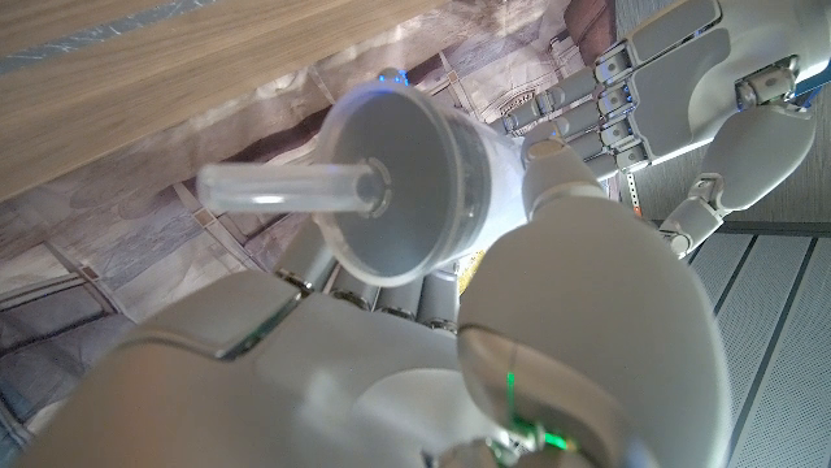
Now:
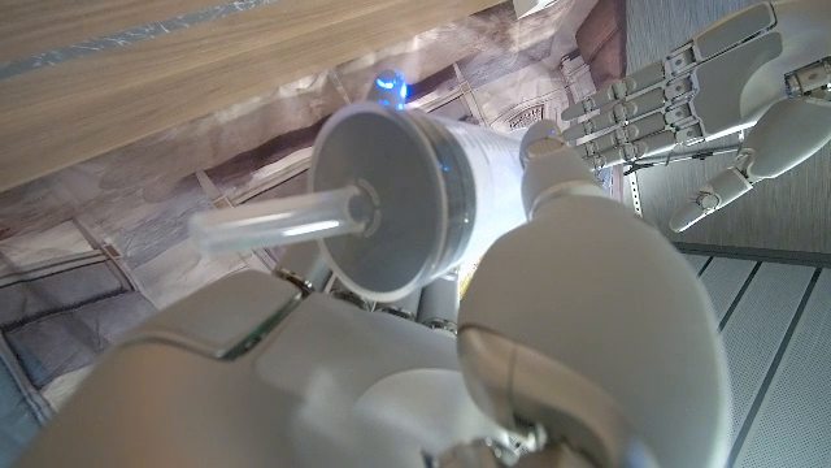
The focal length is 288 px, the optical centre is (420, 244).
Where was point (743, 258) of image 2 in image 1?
[739, 232]
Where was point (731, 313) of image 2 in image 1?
[731, 287]
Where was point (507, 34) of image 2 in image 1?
[493, 18]
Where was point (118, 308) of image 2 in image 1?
[101, 333]
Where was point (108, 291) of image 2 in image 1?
[88, 316]
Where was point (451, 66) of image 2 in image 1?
[437, 56]
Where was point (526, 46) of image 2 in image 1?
[513, 29]
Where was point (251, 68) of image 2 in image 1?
[222, 69]
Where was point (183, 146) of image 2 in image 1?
[158, 157]
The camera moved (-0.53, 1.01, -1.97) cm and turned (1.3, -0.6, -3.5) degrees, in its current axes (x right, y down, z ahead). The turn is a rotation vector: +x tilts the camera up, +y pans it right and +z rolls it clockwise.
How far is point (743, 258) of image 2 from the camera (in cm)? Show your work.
In image 1: (739, 232)
Lens distortion: small
With the camera's turn undone = (739, 232) rotated by (-1.3, 0.6, 3.5) degrees = (746, 258)
Shift in x = 746 - 743 = 3 px, too small to triangulate
Estimated depth ≈ 171.3 cm
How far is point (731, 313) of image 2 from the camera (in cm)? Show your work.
In image 1: (731, 287)
Lens distortion: small
With the camera's turn undone = (731, 287) rotated by (-1.3, 0.6, 3.5) degrees = (736, 314)
Shift in x = 736 - 731 = 5 px, too small to triangulate
Estimated depth ≈ 147.2 cm
